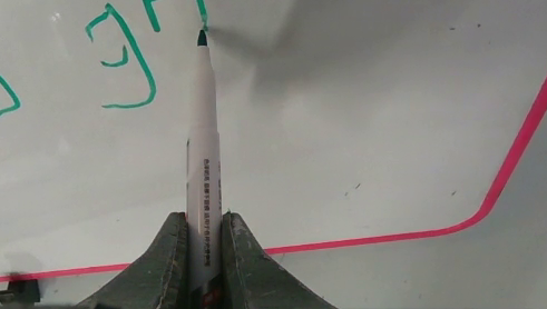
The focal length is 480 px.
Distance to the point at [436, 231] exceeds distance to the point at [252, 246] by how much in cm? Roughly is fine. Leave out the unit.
18
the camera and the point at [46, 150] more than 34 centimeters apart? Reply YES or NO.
NO
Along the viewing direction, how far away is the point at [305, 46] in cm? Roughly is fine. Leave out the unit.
16
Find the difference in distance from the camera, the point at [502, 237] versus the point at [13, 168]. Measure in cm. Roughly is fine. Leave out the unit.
11
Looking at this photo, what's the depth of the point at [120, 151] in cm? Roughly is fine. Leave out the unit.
20
